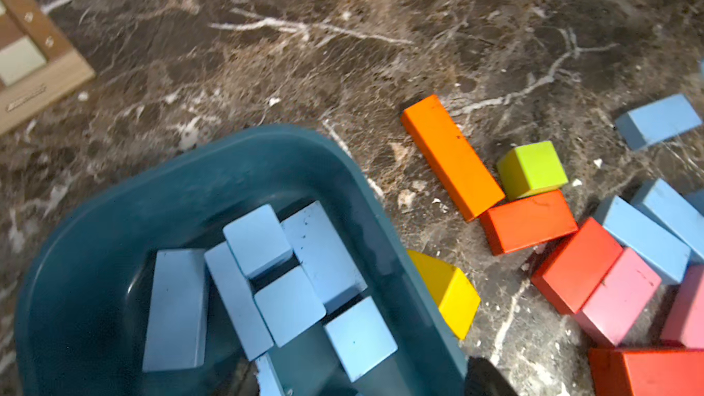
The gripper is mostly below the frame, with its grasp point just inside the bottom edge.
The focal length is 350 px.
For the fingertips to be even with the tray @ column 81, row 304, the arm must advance 6.7 centimetres.
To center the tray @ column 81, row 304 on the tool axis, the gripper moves 13.8 centimetres to the left and 4.6 centimetres down.
